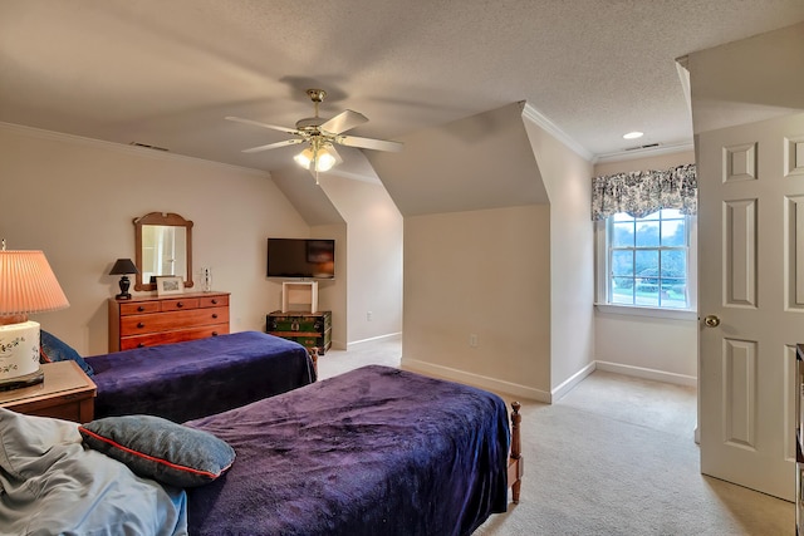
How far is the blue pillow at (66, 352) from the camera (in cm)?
223.6
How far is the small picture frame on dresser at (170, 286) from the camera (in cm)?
432.0
